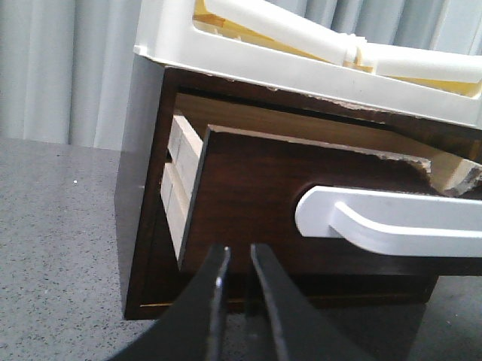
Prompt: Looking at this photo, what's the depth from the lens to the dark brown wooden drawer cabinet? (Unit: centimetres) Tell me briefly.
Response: Looks like 17.7 cm.

